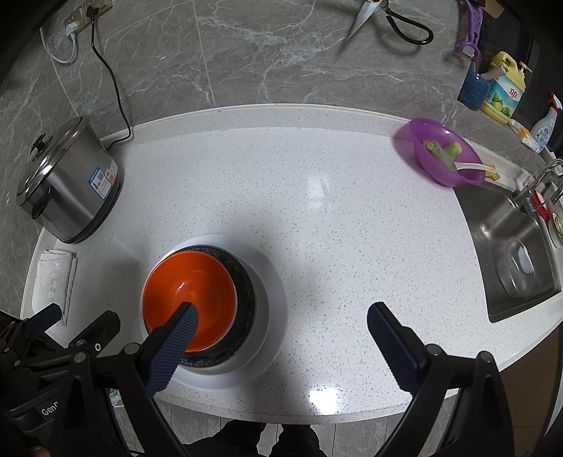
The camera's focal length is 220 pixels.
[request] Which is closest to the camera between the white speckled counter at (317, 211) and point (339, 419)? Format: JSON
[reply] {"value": "point (339, 419)"}
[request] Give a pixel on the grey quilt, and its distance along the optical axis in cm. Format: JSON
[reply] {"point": null, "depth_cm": null}
